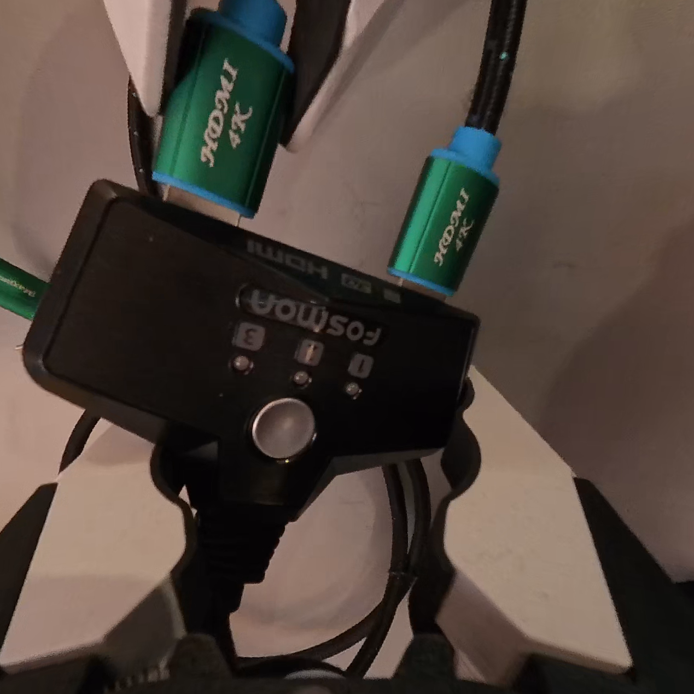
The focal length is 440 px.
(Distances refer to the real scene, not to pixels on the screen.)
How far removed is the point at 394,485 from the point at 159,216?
0.166 meters

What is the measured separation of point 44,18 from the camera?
7.72 inches

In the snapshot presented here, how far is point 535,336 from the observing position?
206mm

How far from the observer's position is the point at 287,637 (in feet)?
0.748

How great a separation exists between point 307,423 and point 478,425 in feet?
0.129

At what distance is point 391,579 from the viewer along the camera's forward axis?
0.210 meters

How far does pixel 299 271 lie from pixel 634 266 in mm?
173

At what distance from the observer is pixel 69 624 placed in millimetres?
54

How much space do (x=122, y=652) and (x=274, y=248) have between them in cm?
7.2

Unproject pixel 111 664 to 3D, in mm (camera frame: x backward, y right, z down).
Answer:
(-53, -33, 44)

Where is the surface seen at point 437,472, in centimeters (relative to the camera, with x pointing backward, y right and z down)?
(-21.4, 4.4, 6.3)

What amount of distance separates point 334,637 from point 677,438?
199mm

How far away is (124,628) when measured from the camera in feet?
0.179

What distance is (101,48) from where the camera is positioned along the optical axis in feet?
0.646

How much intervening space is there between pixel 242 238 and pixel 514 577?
0.245 feet

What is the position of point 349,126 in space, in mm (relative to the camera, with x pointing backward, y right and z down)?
(-199, 0, -89)

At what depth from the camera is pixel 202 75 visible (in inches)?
3.10

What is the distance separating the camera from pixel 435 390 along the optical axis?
0.111m
